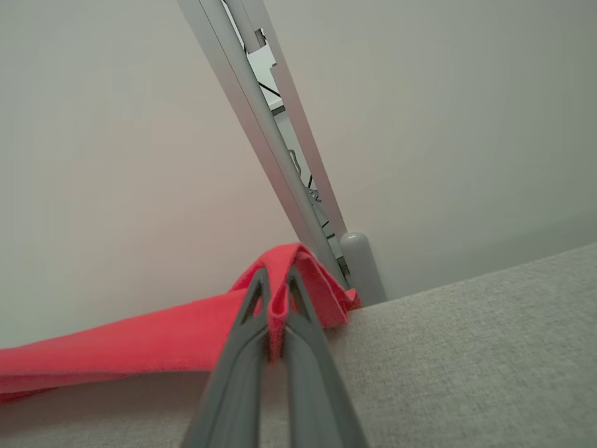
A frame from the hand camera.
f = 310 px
**Question:** What's the distance from my viewpoint to point [435, 90]?
**Answer:** 35.2 centimeters

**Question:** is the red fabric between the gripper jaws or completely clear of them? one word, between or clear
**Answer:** between

**Question:** Distance of the grey metal post near [272, 144] from the lens?
**Answer:** 38.1 centimeters

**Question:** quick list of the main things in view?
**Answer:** red cloth, gripper jaws, grey surface, slotted metal frame with wires, pale wall or panel

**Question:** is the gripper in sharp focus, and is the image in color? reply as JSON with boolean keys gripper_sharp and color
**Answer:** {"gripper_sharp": false, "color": true}

**Question:** Based on this photo, what's the distance between point [435, 90] and the grey metal post near [272, 144]?
**Answer:** 18.6 centimeters

**Question:** what depth is point [92, 121] at
**Answer:** 36.4 centimeters

